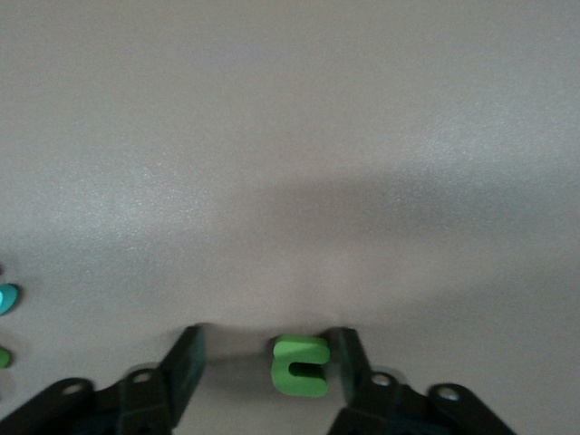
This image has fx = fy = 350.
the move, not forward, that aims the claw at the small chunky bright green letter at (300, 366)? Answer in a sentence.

I'd say 14 millimeters right and 0 millimeters down.

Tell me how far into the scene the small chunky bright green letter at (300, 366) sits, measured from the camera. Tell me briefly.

153 millimeters, roughly.

